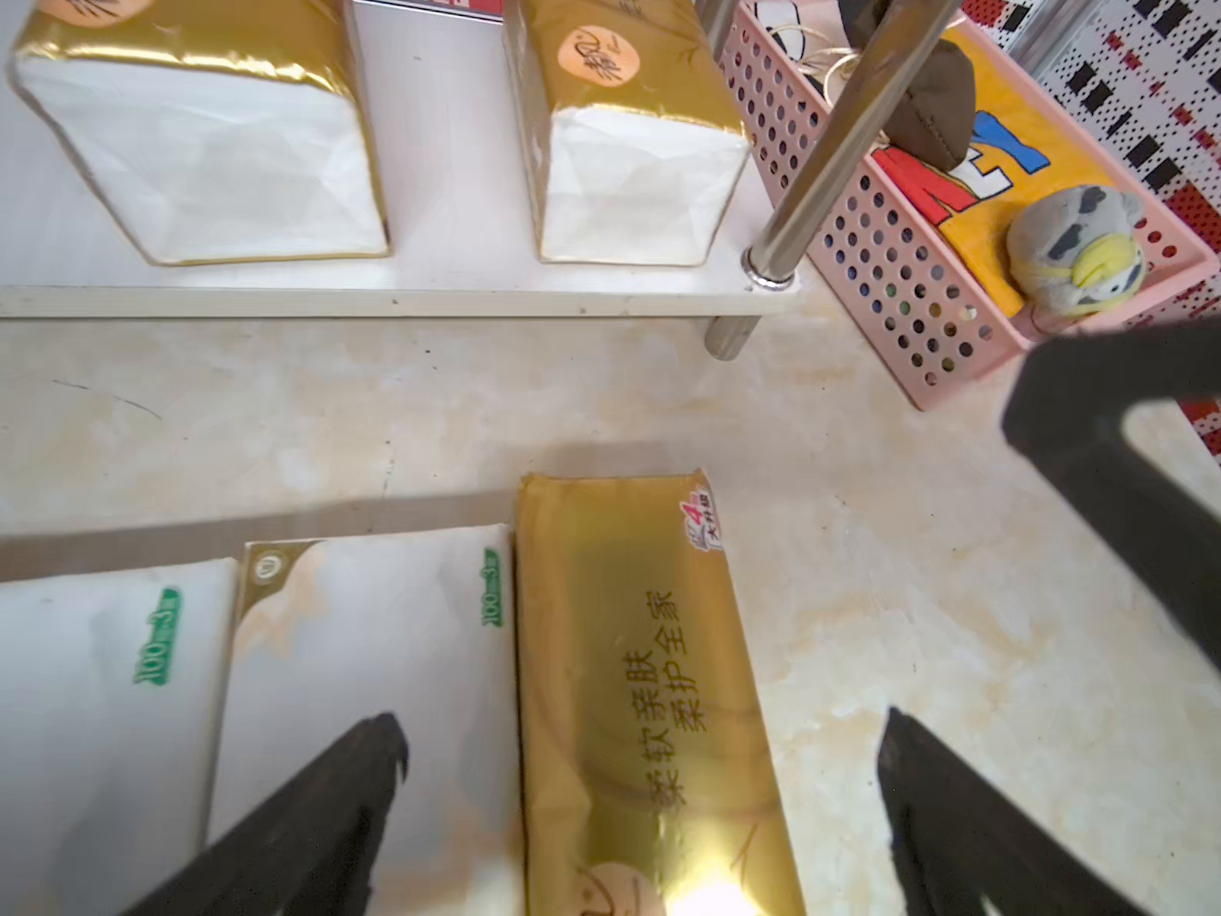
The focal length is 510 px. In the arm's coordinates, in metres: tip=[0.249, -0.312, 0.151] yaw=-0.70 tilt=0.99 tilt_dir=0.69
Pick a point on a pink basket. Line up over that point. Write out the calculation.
Pink basket: pixel (927, 316)
Where the gripper would land: (572, 746)
Gap right in the picture ≈ 0.220 m
Gap up in the picture ≈ 0.226 m
Picture right, in the arm's axes = (cos(yaw), sin(yaw)) = (cos(-0.70), sin(-0.70)) = (0.765, -0.644)
Picture up, in the arm's axes = (-sin(yaw), cos(yaw)) = (0.644, 0.765)
Move = gap right * picture right + gap up * picture up = 0.220 * (0.765, -0.644) + 0.226 * (0.644, 0.765) = (0.314, 0.031) m
New position = tip + move = (0.249, -0.312) + (0.314, 0.031) = (0.563, -0.281) m
Distance to move = sqrt(0.314^2 + 0.031^2) = 0.316 m
Lined up before the move (within 0.02 m)? 0.316 >= 0.02, so no
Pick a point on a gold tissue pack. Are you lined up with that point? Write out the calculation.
Gold tissue pack: pixel (652, 806)
Where the gripper would land: (572, 746)
Gap right in the picture ≈ 0.024 m
Gap up in the picture ≈ -0.014 m
Picture right, in the arm's axes = (cos(yaw), sin(yaw)) = (cos(-0.70), sin(-0.70)) = (0.765, -0.644)
Picture up, in the arm's axes = (-sin(yaw), cos(yaw)) = (0.644, 0.765)
Move = gap right * picture right + gap up * picture up = 0.024 * (0.765, -0.644) + (-0.014) * (0.644, 0.765) = (0.009, -0.026) m
New position = tip + move = (0.249, -0.312) + (0.009, -0.026) = (0.258, -0.338) m
Distance to move = sqrt(0.009^2 + (-0.026)^2) = 0.028 m
Lined up (within 0.02 m)? 0.028 >= 0.02, so no
